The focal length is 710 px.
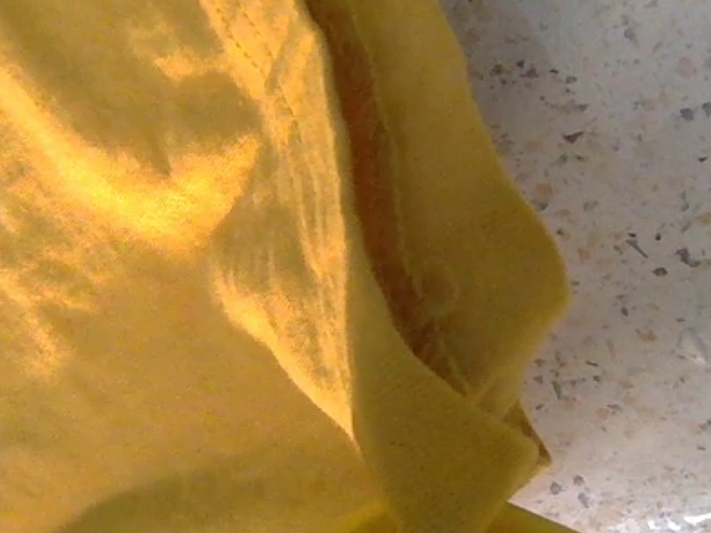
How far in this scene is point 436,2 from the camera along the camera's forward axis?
11.3 cm

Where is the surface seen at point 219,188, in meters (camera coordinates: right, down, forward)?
(-0.025, -0.014, 0.134)

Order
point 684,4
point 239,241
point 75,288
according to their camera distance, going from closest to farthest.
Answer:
1. point 684,4
2. point 239,241
3. point 75,288

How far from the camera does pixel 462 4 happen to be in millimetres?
123

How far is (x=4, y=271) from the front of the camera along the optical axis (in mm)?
167

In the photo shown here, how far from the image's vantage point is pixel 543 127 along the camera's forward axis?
119 mm

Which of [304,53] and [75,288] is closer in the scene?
[304,53]

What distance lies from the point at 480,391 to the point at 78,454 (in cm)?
10.8

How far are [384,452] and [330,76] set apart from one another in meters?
0.059

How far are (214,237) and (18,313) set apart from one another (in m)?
0.058

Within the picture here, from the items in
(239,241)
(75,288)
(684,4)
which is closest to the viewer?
(684,4)

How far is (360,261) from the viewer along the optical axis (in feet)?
0.347

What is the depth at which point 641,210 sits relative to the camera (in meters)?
0.114

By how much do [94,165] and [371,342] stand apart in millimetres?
81

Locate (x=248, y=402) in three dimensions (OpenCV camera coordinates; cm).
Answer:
(-2.1, 2.7, 14.4)

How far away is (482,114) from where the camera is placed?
124mm

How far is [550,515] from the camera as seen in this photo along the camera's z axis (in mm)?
128

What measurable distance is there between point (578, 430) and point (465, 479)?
0.049m

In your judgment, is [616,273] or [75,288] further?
[75,288]

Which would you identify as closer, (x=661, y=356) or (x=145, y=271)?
(x=661, y=356)

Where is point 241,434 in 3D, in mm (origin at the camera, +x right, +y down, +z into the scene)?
(-23, 34, 147)

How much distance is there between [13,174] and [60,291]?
0.027 metres

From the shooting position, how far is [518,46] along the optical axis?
0.119 metres
